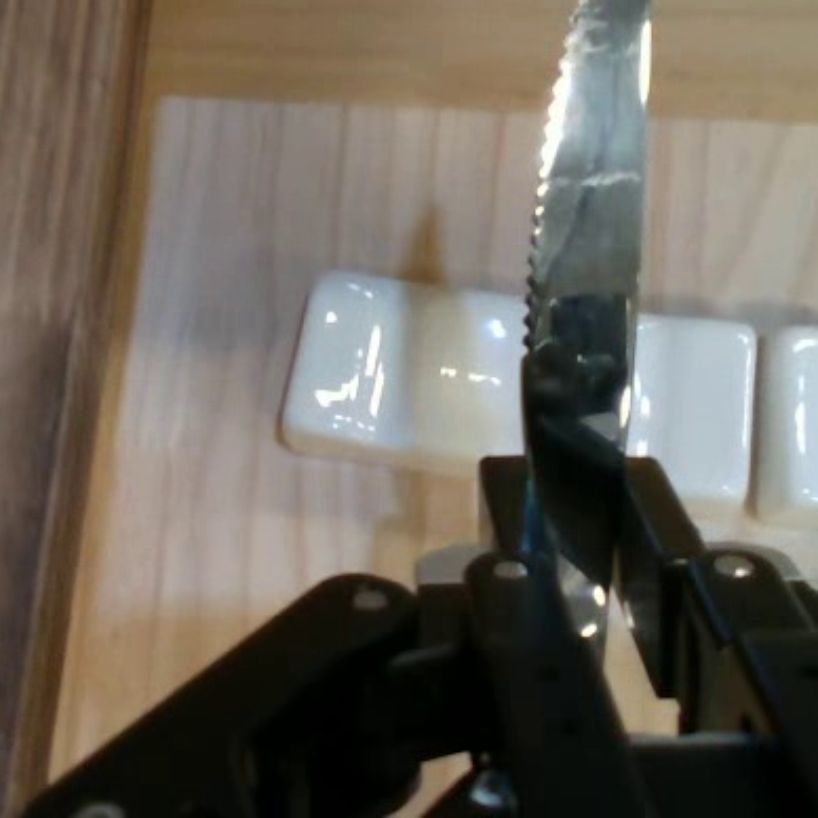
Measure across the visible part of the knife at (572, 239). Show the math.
Physical span: about 1.4 cm
Endpoints: (531, 236), (640, 245)
Apparent span = sqrt((640 - 531)^2 + (245 - 236)^2) = 109 px
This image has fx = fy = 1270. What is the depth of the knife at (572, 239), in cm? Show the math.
Distance from the camera = focal length * physical span / apparent span = 1270 * 1.4 / 109 = 16.3 cm
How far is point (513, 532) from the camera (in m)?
0.159
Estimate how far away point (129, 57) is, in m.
0.227
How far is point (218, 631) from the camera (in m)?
0.305
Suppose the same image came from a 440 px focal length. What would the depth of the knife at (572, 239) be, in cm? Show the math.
Distance from the camera = focal length * physical span / apparent span = 440 * 1.4 / 109 = 5.7 cm
